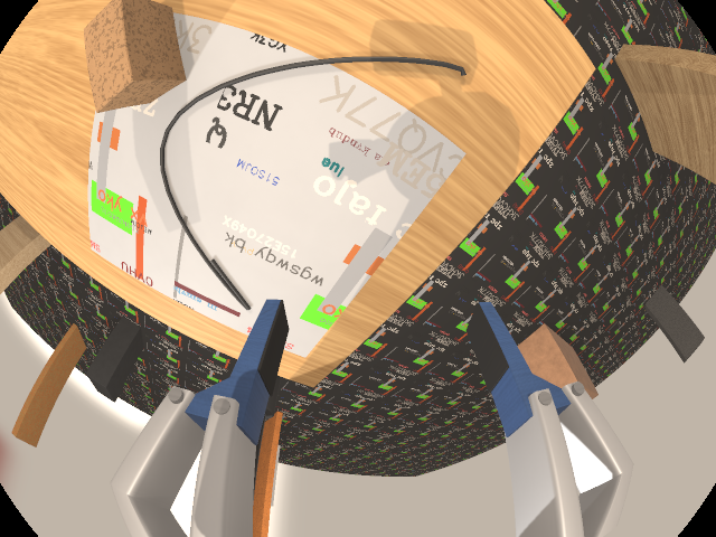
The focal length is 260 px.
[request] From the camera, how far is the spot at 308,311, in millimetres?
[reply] around 281 millimetres
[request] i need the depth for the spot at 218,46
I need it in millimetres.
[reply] around 126 millimetres
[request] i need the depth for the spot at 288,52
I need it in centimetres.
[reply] around 13.7 centimetres
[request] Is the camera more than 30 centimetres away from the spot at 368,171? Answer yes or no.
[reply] no
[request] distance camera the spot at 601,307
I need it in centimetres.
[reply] around 134.0 centimetres
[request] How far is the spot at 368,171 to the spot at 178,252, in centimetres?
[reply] around 21.3 centimetres
